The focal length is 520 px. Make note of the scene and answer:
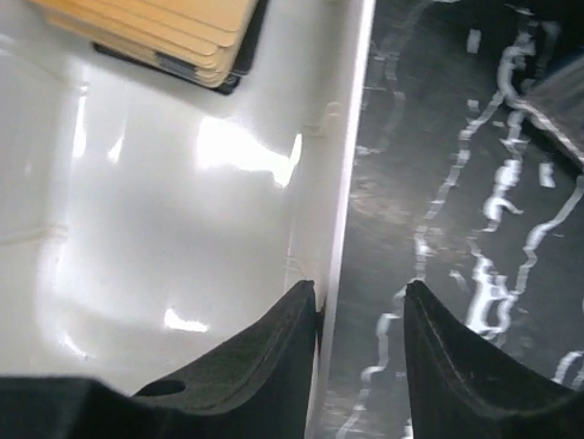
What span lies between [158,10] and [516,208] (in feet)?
0.548

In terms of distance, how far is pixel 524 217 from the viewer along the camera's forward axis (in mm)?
225

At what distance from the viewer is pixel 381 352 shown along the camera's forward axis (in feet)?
0.732

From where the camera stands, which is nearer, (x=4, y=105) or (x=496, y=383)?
(x=496, y=383)

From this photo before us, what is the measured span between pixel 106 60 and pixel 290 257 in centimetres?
10.0

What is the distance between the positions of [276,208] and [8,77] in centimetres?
9.8

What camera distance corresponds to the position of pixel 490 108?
0.727ft

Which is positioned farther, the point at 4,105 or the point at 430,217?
the point at 430,217

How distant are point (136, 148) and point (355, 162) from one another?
0.086 metres

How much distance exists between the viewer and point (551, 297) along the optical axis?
0.228m

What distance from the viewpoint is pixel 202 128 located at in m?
0.207

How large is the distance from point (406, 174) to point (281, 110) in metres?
0.059

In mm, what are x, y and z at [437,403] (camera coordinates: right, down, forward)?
(23, 29, 80)

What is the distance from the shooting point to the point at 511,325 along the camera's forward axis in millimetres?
227

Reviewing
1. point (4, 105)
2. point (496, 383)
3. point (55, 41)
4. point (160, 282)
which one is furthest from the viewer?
point (160, 282)

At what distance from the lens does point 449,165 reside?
0.727ft

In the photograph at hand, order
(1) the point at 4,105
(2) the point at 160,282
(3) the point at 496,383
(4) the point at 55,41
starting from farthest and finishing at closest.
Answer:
1. (2) the point at 160,282
2. (4) the point at 55,41
3. (1) the point at 4,105
4. (3) the point at 496,383

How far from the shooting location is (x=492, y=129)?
0.729 ft

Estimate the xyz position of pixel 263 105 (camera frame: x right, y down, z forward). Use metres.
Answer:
(-0.011, -0.045, 0.209)

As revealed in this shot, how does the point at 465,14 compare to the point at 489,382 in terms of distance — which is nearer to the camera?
the point at 489,382

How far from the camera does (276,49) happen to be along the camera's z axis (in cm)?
20.8

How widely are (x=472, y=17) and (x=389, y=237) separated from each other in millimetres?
103

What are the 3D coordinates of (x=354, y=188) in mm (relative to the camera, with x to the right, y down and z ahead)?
(27, -13, 219)
